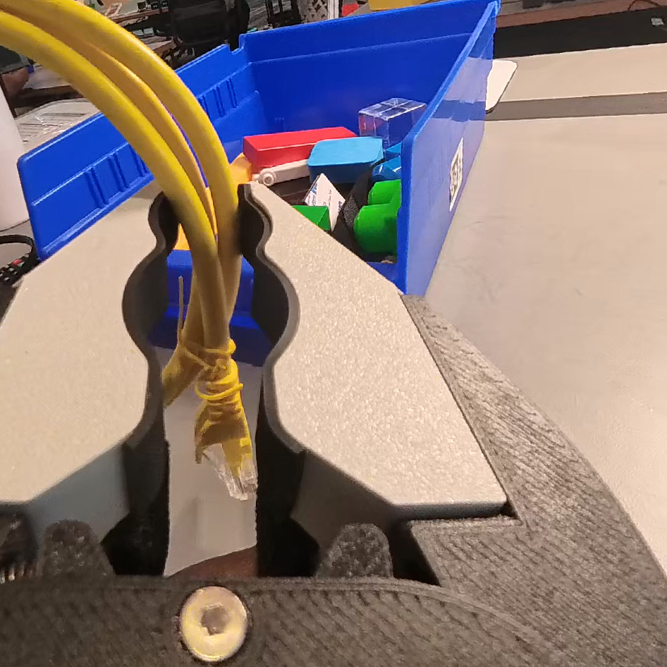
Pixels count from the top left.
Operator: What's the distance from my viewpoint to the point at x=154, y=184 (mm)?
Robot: 115
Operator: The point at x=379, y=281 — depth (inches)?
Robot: 4.0
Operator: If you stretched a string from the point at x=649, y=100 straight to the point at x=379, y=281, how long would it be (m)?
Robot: 0.458
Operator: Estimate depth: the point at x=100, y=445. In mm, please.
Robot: 69
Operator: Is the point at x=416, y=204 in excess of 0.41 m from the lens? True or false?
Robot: False
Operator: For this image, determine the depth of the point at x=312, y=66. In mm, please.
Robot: 457
